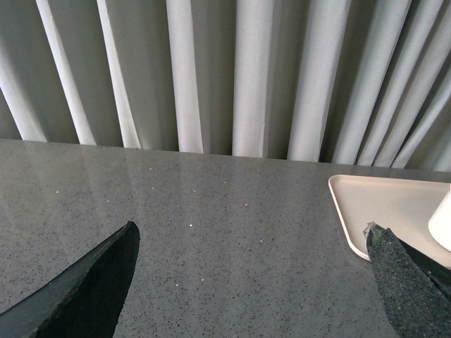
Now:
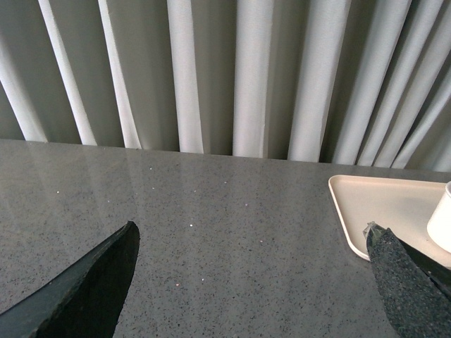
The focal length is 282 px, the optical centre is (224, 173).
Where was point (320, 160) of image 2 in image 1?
[320, 160]
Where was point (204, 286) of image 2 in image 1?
[203, 287]
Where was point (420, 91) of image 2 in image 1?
[420, 91]
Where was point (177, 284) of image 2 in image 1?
[177, 284]
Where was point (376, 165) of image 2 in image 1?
[376, 164]
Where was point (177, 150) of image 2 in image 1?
[176, 150]
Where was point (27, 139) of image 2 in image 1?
[26, 139]
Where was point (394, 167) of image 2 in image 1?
[394, 166]
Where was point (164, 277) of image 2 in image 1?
[164, 278]
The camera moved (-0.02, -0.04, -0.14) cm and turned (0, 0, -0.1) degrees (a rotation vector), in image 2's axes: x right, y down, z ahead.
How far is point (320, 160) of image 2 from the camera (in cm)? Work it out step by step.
Same point in image 1: (320, 160)
Lens distortion: small
Corrected for the turn = (320, 160) rotated by (0, 0, 0.1) degrees = (320, 160)
Parallax in x = 320 - 320 = 0 px, too small to triangulate
Depth: about 68.0 cm
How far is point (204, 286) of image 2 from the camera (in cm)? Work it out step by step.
Same point in image 1: (203, 287)
Lens distortion: small
Corrected for the turn = (203, 287) rotated by (0, 0, 0.1) degrees = (203, 287)
Parallax in x = 203 - 204 = -1 px, too small to triangulate
Depth: about 36.0 cm
